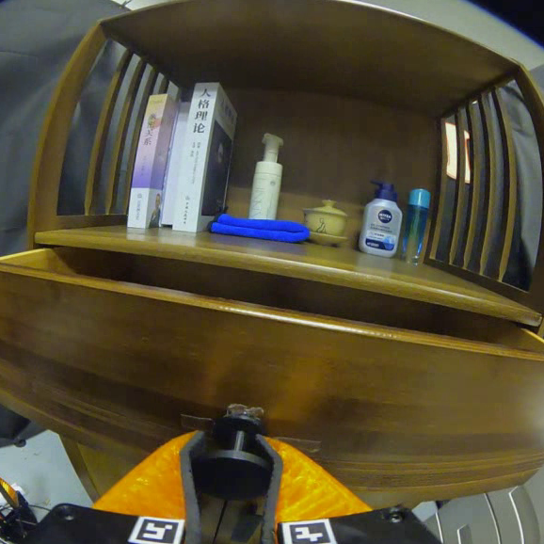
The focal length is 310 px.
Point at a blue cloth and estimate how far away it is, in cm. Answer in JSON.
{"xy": [280, 231], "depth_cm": 40.2}
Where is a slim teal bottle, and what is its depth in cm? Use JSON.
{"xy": [417, 200], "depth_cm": 39.8}
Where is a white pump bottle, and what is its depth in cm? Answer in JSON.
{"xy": [266, 179], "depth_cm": 42.5}
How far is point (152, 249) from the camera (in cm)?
24.5
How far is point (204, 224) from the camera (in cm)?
41.0
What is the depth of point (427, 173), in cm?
45.0
